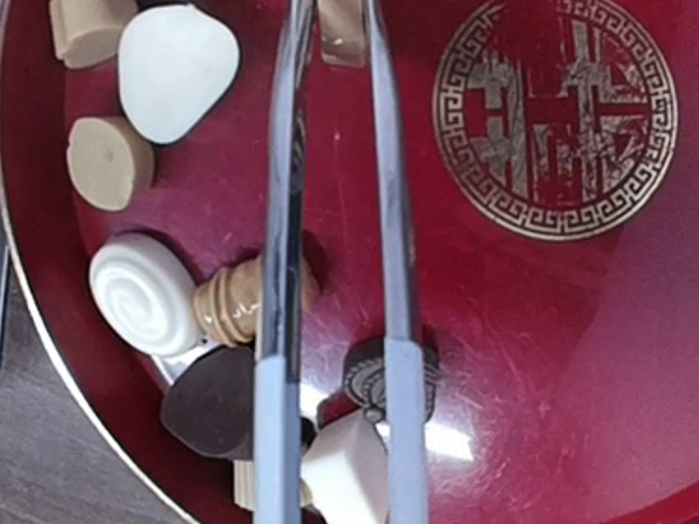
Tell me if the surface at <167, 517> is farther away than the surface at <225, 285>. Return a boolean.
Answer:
true
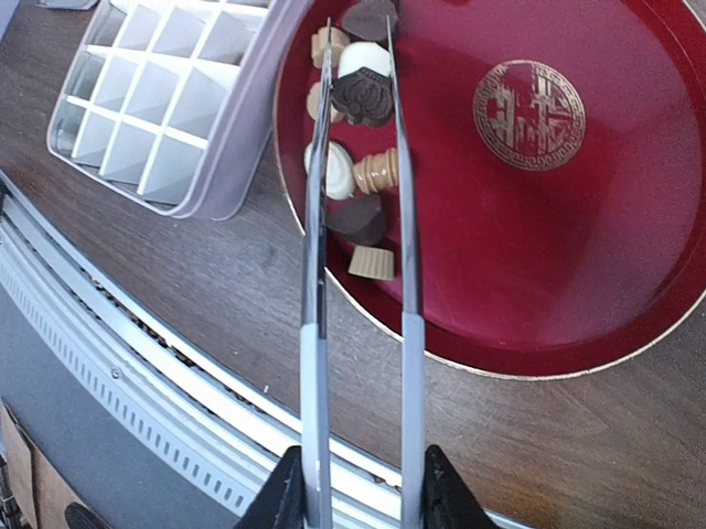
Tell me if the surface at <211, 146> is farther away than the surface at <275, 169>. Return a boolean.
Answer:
false
